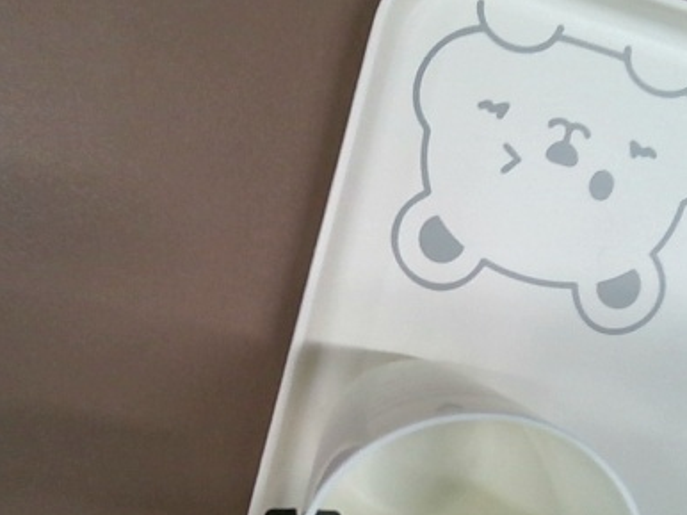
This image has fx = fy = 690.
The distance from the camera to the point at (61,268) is 21 cm.
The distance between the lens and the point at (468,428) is 22 cm.
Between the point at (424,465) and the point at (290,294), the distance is 7 cm.
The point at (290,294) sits 22 cm from the camera.
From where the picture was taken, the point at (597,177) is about 23 cm away.
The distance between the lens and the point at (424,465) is 22 cm.
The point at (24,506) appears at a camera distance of 21 cm.
